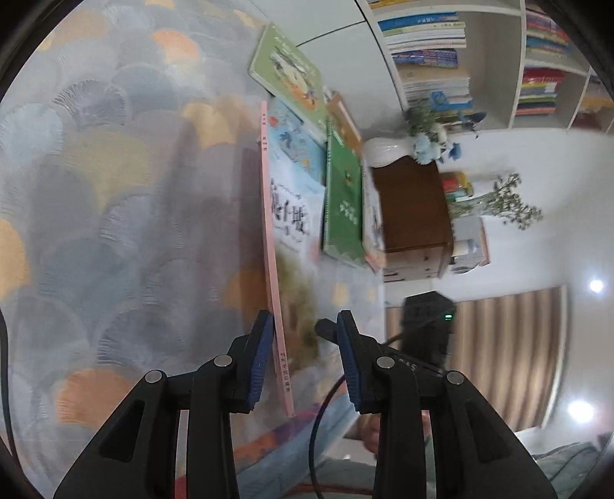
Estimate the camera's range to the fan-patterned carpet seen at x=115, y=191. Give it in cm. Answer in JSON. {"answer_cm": 9.3}
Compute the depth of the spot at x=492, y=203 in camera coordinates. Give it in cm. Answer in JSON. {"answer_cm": 82.3}
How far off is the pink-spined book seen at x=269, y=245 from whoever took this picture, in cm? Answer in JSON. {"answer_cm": 14.6}
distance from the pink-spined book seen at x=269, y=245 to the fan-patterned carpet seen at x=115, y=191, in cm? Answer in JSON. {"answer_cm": 10.0}
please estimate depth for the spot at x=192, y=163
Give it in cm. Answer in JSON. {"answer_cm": 14.2}
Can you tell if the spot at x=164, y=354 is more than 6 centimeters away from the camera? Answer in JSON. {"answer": true}
